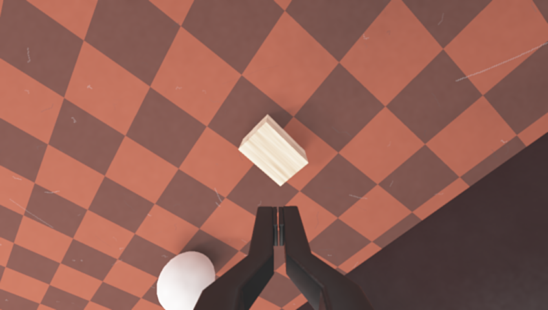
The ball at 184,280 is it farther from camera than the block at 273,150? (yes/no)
Yes
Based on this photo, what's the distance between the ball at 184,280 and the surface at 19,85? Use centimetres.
21.7
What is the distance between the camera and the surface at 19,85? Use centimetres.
16.9
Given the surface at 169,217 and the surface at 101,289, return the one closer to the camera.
surface at 169,217
